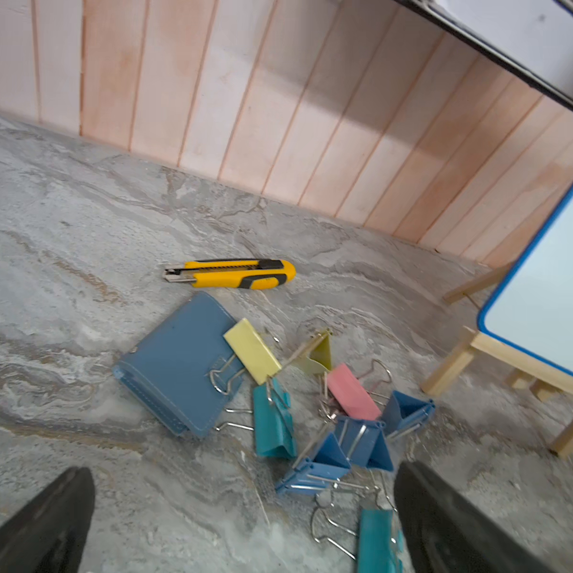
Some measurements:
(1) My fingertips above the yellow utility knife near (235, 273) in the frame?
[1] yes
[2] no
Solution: [2]
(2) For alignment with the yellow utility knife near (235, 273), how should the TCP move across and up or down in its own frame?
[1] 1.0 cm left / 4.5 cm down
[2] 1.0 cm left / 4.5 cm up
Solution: [1]
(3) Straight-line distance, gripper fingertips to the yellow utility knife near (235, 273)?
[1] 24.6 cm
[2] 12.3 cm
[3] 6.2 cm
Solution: [1]
